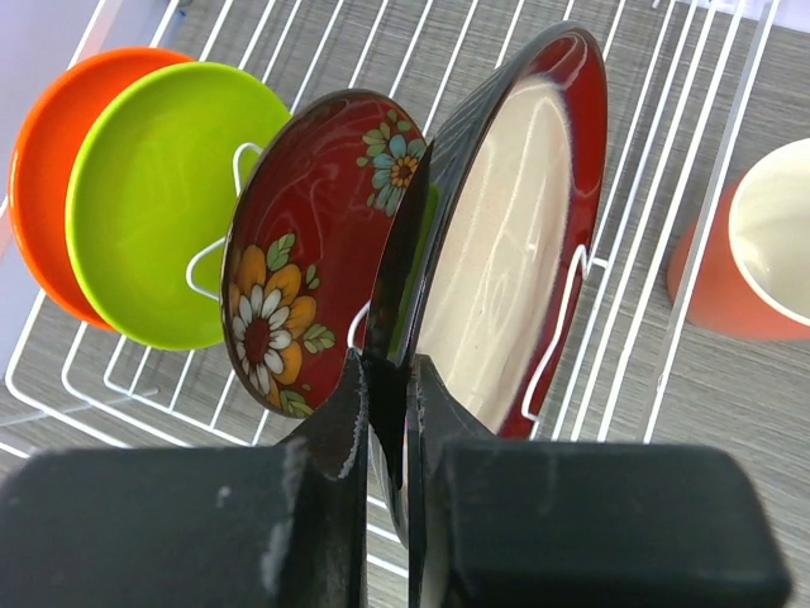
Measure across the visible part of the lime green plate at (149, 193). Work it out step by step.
Physical span ≈ 13.1 cm
Edges: (123, 333), (205, 64)
Span in pixels = √((205 - 123)² + (333 - 64)²) = 281 px
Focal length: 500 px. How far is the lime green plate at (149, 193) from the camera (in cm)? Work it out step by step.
Depth = focal length · physical span / span in pixels = 500 · 13.1 / 281 = 23.3 cm
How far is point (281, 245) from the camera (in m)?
0.21
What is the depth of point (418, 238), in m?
0.12
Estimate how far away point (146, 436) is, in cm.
32.6
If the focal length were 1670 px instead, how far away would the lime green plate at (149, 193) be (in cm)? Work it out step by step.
Depth = focal length · physical span / span in pixels = 1670 · 13.1 / 281 = 77.9 cm
